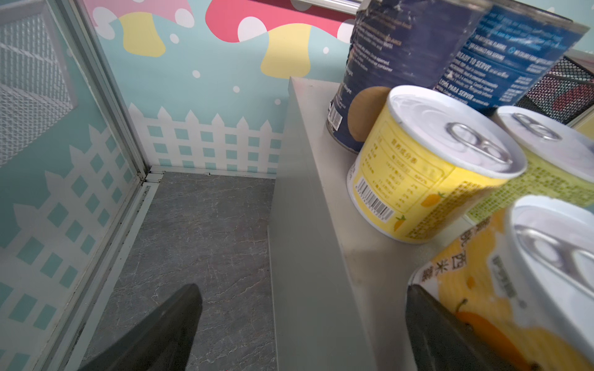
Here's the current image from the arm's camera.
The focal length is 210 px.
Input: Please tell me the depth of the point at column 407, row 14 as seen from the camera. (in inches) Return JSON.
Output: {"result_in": 4.6}
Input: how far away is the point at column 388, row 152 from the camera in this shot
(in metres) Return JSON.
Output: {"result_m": 0.112}
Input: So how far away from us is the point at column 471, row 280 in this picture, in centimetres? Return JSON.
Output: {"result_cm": 7.7}
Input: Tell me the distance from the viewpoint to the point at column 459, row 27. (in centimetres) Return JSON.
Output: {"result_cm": 11.7}
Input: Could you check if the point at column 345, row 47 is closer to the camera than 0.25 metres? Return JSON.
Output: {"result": false}
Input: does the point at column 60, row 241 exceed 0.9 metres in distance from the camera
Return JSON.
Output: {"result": false}
